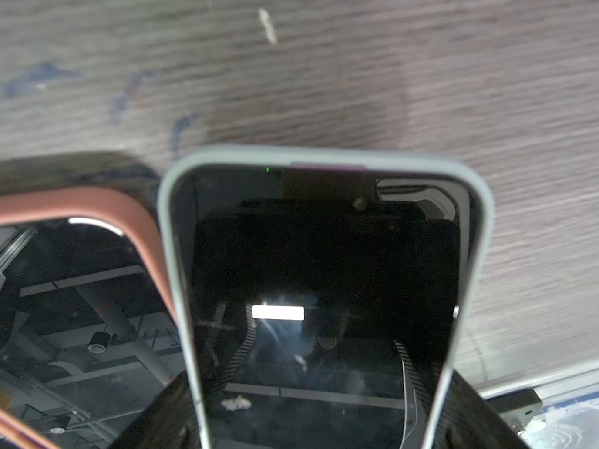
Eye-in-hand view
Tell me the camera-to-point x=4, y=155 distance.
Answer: 76 mm.
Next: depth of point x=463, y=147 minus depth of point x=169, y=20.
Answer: 22 mm.
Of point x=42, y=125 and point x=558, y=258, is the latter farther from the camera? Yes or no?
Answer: Yes.
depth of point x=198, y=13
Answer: 62 mm.
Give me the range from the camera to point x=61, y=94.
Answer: 69 mm.
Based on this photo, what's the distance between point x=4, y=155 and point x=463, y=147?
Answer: 121 mm.
